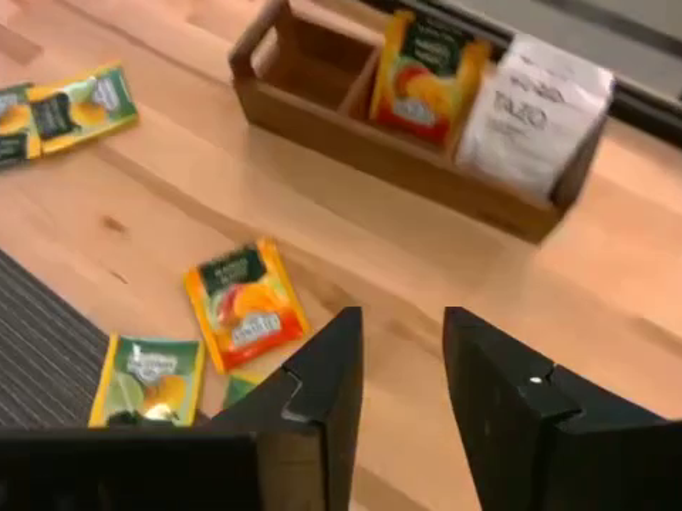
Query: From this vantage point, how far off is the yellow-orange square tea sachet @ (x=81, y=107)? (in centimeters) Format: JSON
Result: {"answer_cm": 36.9}
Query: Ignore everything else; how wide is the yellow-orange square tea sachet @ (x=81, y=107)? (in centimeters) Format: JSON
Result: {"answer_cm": 7.7}
